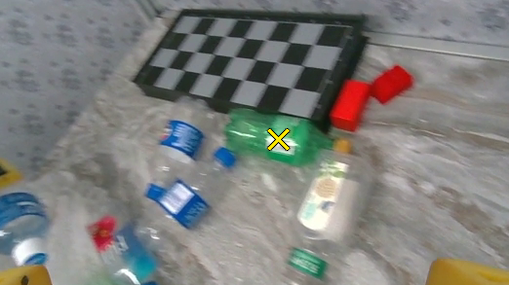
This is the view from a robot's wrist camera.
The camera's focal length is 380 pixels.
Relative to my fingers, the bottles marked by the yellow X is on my right.
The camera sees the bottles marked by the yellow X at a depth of 462 millimetres.
